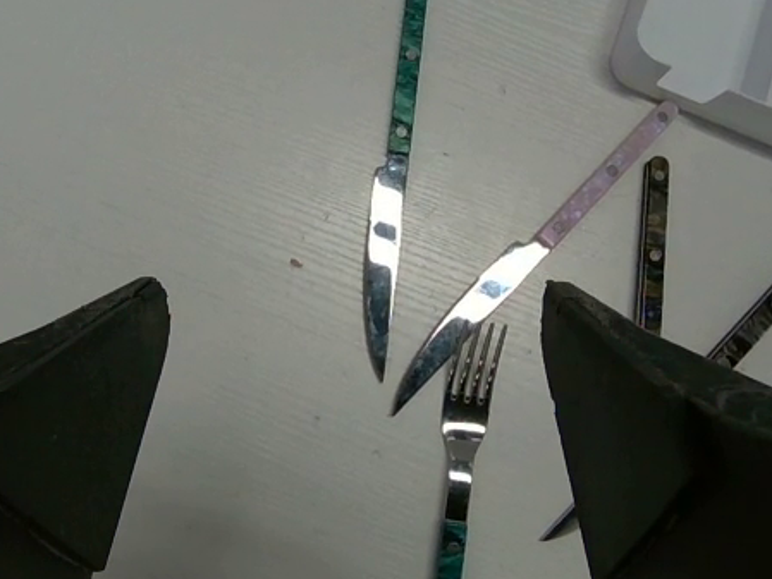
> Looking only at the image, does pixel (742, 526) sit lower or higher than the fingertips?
Pixel (742, 526) is lower in the image.
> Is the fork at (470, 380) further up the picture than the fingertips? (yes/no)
No.
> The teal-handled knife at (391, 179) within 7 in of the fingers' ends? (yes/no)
No.
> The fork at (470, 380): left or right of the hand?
The fork at (470, 380) lies to the gripper's right.
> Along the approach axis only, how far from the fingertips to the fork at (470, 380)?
The approach depth from the fingertips to the fork at (470, 380) is about 7.5 cm.
